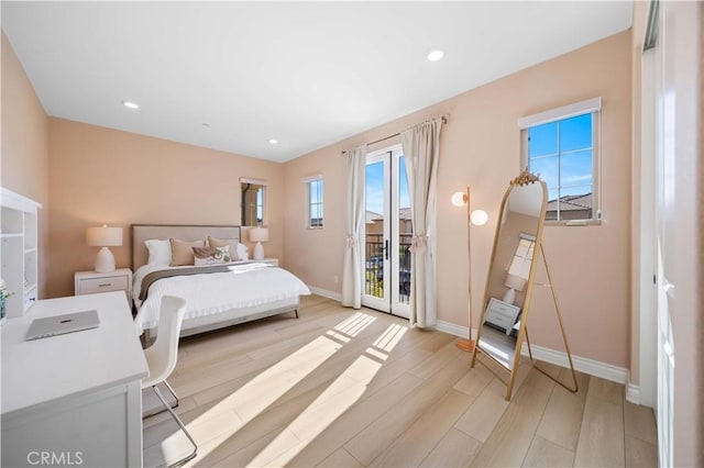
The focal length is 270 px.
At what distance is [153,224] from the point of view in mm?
4305

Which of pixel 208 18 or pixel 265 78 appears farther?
pixel 265 78

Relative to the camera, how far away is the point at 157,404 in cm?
183

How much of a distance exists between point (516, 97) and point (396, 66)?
1.19 m

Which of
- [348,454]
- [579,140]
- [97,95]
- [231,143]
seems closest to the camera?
[348,454]

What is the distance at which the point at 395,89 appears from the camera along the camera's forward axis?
9.45ft

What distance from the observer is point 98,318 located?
1.44 metres

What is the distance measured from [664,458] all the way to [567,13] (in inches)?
102

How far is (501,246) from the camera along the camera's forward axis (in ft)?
7.39

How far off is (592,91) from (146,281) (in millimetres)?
4689

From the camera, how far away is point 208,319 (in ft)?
9.59

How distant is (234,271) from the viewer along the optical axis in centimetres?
354

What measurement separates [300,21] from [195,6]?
2.30 ft

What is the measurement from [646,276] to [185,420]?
10.0 feet

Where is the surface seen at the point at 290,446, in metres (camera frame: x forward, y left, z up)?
(1.49, 0.34, -1.18)

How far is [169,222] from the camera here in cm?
448

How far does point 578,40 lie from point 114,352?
3546mm

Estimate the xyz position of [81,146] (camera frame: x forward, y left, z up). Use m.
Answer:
(3.74, 3.75, 1.22)

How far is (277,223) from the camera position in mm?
5754

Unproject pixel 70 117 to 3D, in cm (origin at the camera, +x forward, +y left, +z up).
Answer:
(357, 373, 155)

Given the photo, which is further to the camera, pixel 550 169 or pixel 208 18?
pixel 550 169

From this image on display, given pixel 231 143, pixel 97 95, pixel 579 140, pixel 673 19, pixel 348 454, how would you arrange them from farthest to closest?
pixel 231 143 → pixel 97 95 → pixel 579 140 → pixel 348 454 → pixel 673 19
